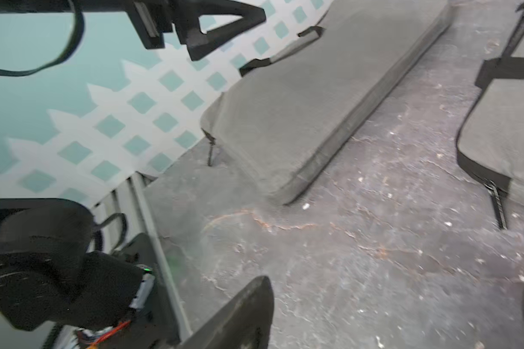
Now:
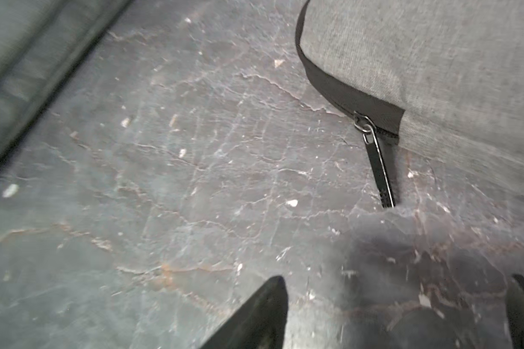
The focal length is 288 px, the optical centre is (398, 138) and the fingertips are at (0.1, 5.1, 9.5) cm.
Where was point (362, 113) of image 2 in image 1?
[489, 179]
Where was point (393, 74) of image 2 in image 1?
[506, 161]
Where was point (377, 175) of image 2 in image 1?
[496, 211]
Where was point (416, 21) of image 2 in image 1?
[518, 138]
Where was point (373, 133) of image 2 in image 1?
[495, 189]
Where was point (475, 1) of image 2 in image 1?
out of view
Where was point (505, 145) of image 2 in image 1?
out of view
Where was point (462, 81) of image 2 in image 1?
out of view
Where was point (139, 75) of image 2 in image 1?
[367, 157]
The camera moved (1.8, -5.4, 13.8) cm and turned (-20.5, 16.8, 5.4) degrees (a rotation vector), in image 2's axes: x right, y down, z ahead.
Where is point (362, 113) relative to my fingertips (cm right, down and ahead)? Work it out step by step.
Match in image 1: (489, 179)
Lens distortion: small, but non-square pixels can throw off triangulation
Estimated depth ≈ 13.1 cm
Right of the camera = (x - centre x) · depth / focal length = (362 - 398) · 13.1 / 288 = -1.6 cm
Down from the camera = (y - centre y) · depth / focal length = (113 - 138) · 13.1 / 288 = -1.1 cm
From the fingertips = (right, down, depth) - fingertips = (-1.6, -1.1, 13.1) - (0.1, 5.1, 9.5) = (-1.7, -6.2, 3.6) cm
Would closing now pinch that exact spot? no
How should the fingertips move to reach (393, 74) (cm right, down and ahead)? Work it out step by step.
Match in image 1: (506, 161)
Lens distortion: small, but non-square pixels can throw off triangulation
Estimated depth ≈ 11.9 cm
Right of the camera ≈ -0.2 cm
Down from the camera ≈ -2.4 cm
From the fingertips = (right, down, depth) - fingertips = (-0.2, -2.4, 11.9) - (0.1, 5.1, 9.5) = (-0.3, -7.5, 2.4) cm
Would closing now pinch that exact spot? no
